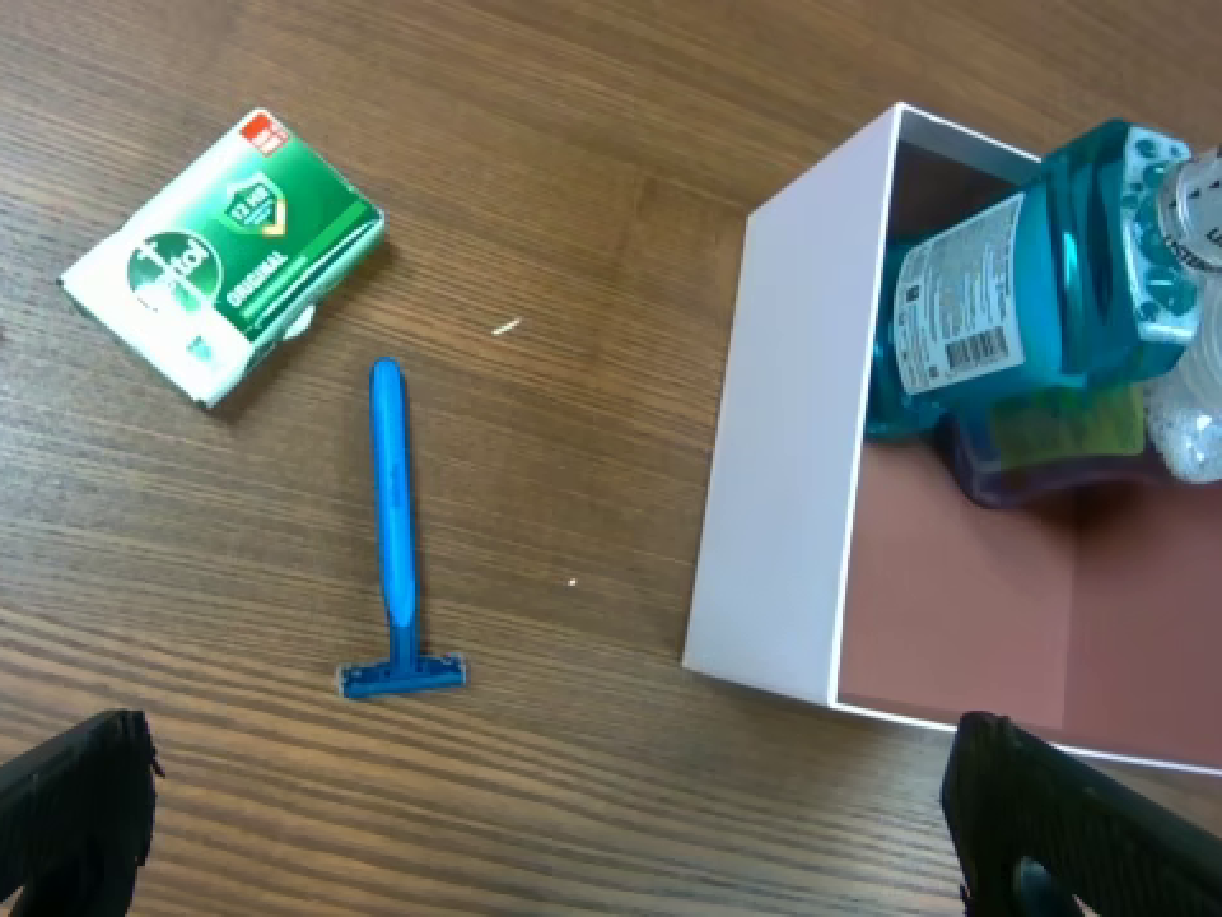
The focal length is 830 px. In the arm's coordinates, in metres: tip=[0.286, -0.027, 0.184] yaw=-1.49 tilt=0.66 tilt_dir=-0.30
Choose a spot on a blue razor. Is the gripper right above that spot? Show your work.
Blue razor: at (413, 673)
Spot straight below the gripper: (384, 639)
Error right in the picture ~ 0.010 m
Error up in the picture ~ -0.011 m
Picture right, in the arm's axes = (cos(yaw), sin(yaw)) = (cos(-1.49), sin(-1.49)) = (0.081, -0.997)
Picture up, in the arm's axes = (-sin(yaw), cos(yaw)) = (0.997, 0.081)
Move = error right * picture right + error up * picture up = 0.010 * (0.081, -0.997) + (-0.011) * (0.997, 0.081) = (-0.010, -0.011) m
New position = tip + move = (0.286, -0.027) + (-0.010, -0.011) = (0.276, -0.038) m
Length of the move = sqrt((-0.010)**2 + (-0.011)**2) = 0.015 m
Lined up (within 0.02 m)? 0.015 < 0.02, so yes
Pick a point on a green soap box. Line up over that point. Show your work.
Green soap box: at (204, 281)
Spot straight below the gripper: (384, 639)
Error right in the picture ~ -0.062 m
Error up in the picture ~ 0.110 m
Picture right, in the arm's axes = (cos(yaw), sin(yaw)) = (cos(-1.49), sin(-1.49)) = (0.081, -0.997)
Picture up, in the arm's axes = (-sin(yaw), cos(yaw)) = (0.997, 0.081)
Move = error right * picture right + error up * picture up = -0.062 * (0.081, -0.997) + 0.110 * (0.997, 0.081) = (0.105, 0.071) m
New position = tip + move = (0.286, -0.027) + (0.105, 0.071) = (0.391, 0.044) m
Length of the move = sqrt(0.105**2 + 0.071**2) = 0.127 m
Lined up already (within 0.02 m)? 0.127 >= 0.02, so no
